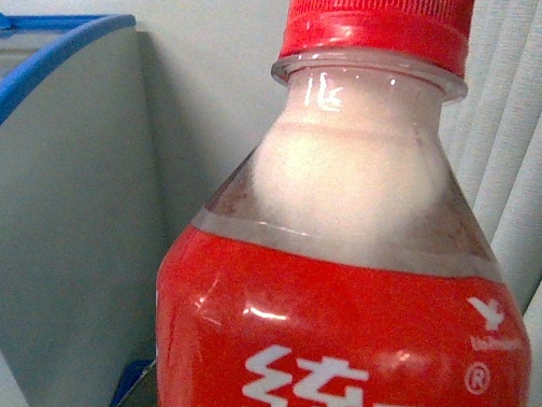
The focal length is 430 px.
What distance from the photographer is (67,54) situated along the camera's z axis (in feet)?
1.646

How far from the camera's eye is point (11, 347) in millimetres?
411

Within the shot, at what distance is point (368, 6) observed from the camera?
2.48 inches

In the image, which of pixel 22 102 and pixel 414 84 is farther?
pixel 22 102

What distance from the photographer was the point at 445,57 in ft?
0.216

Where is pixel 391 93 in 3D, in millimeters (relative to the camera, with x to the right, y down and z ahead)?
(19, -17, 67)

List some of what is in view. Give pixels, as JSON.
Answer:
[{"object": "clear plastic drink bottle", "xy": [345, 369]}]

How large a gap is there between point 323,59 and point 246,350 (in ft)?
0.149

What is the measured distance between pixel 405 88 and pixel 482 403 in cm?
4.8

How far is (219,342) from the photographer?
0.201ft

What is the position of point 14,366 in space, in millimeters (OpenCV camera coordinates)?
(-258, 164, 414)

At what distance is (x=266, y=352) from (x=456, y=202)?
0.136 feet

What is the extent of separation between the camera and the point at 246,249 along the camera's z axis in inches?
2.66

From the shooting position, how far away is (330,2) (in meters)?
0.066

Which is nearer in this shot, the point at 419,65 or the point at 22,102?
the point at 419,65

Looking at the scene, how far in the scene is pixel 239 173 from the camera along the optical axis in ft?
0.260
